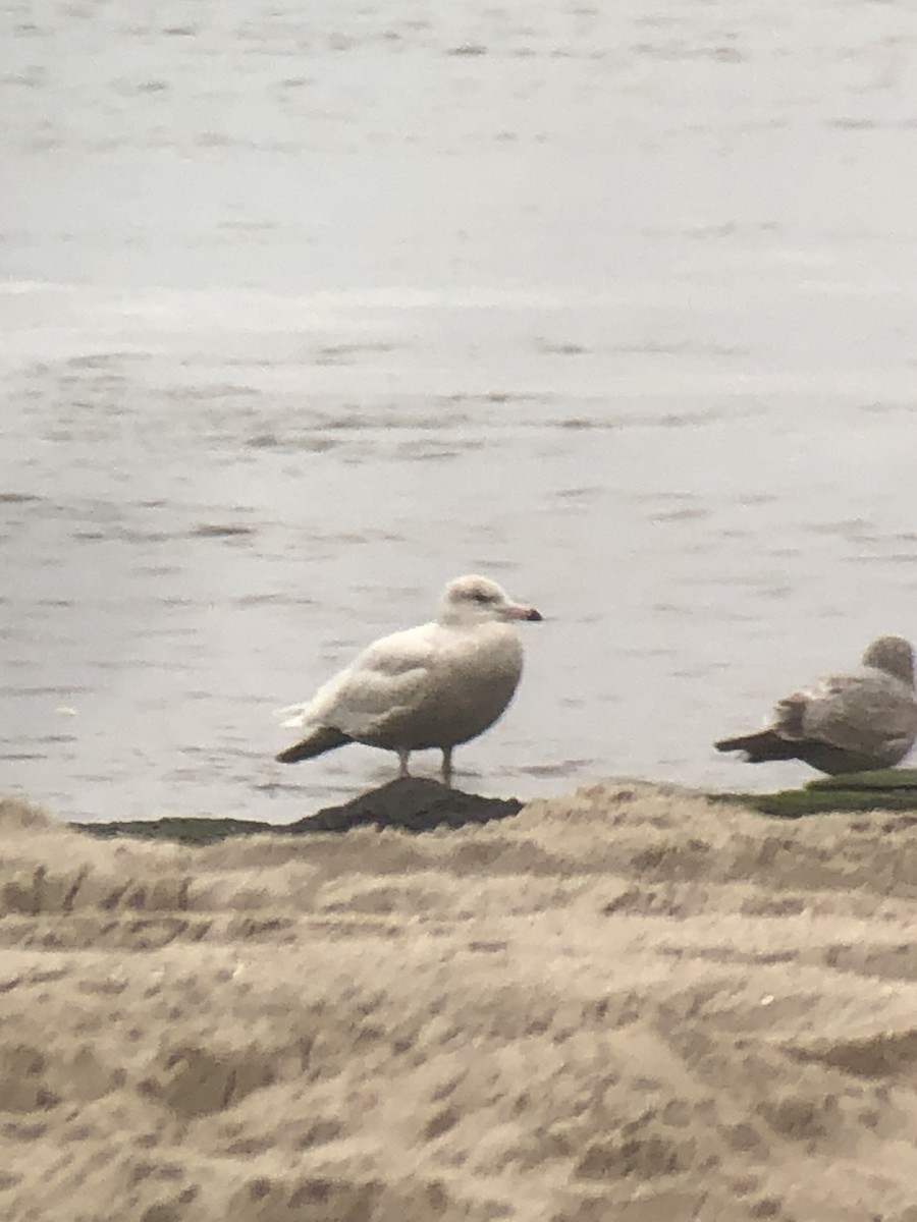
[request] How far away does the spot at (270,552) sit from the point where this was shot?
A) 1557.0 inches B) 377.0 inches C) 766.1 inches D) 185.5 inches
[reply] D
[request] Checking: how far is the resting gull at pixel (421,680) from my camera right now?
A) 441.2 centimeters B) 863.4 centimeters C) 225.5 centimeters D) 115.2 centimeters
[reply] A
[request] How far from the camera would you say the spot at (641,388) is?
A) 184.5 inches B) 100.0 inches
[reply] A
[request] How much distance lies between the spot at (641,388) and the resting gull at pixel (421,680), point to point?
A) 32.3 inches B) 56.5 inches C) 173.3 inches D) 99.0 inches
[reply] A
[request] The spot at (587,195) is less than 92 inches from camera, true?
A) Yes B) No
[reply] B
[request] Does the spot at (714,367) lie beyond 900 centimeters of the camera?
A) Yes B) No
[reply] B
